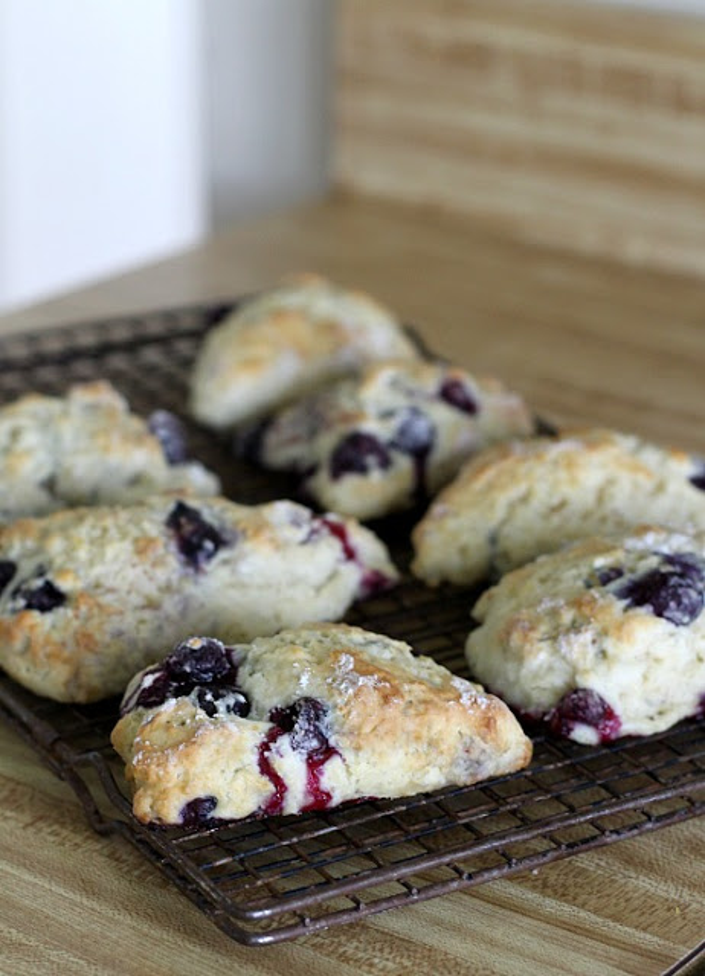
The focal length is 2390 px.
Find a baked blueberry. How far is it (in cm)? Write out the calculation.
Pixel: (585, 714)
Opposite edges: (553, 709), (620, 722)
Apparent size = sqrt((620 - 553)^2 + (722 - 709)^2) = 68 px
Real size ≈ 1.5 cm
Distance = focal length * real size / apparent size = 2390 * 1.5 / 68 = 52.7 cm
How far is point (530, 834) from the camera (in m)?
0.486
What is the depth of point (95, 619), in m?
0.552
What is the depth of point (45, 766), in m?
0.532
